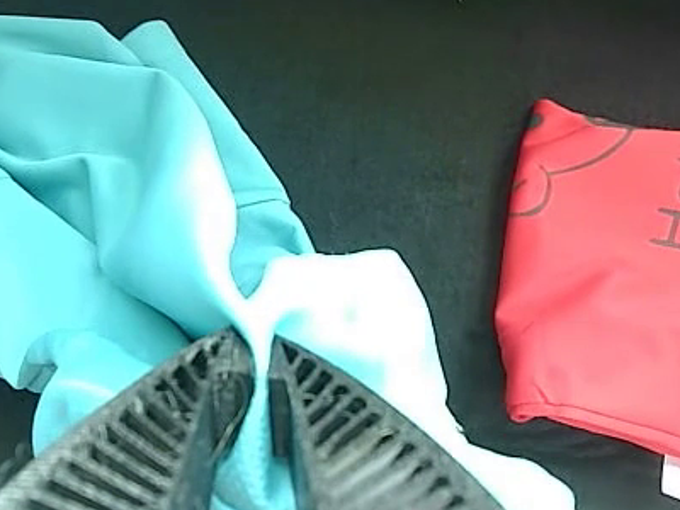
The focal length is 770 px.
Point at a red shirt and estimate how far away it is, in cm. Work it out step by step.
Pixel: (670, 300)
Endpoints: (660, 487), (674, 132)
Apparent size = √((674 − 660)² + (487 − 132)²) = 355 px
Real size ≈ 14.5 cm
Distance from the camera = focal length × real size / apparent size = 770 × 14.5 / 355 = 31.5 cm
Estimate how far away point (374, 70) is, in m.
0.35
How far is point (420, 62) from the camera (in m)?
0.35
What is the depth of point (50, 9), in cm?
35.7
